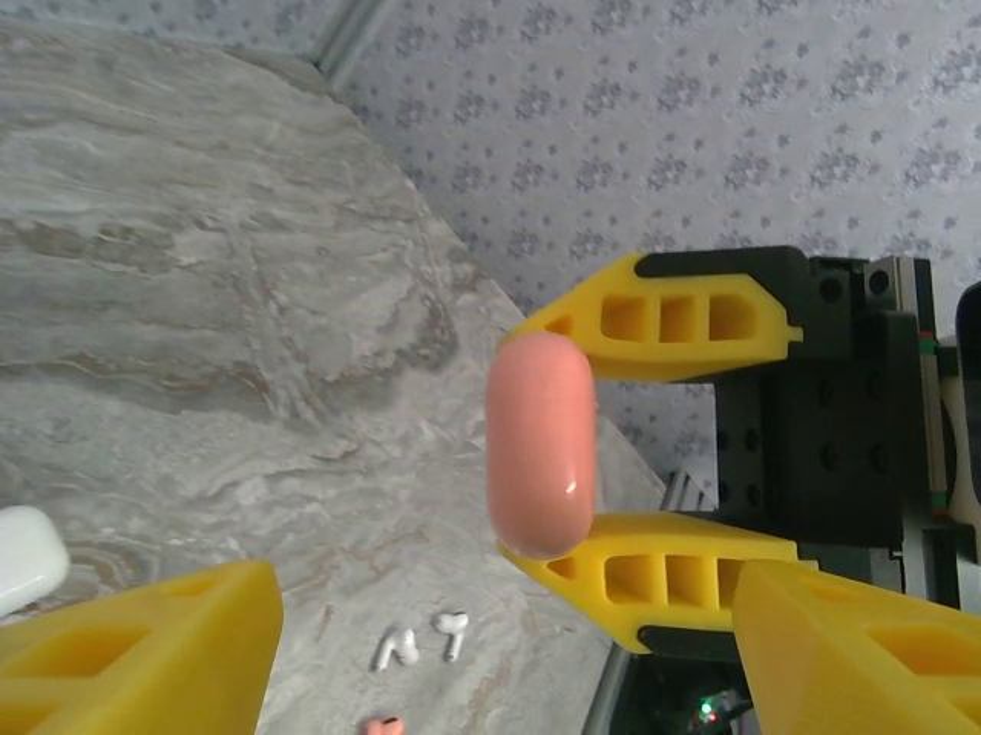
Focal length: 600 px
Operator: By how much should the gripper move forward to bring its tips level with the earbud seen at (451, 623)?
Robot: About 8.9 in
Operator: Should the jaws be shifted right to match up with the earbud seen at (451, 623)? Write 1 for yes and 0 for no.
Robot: 0
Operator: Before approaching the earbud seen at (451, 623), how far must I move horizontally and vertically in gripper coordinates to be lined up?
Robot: Left by 1.2 in, down by 10.7 in
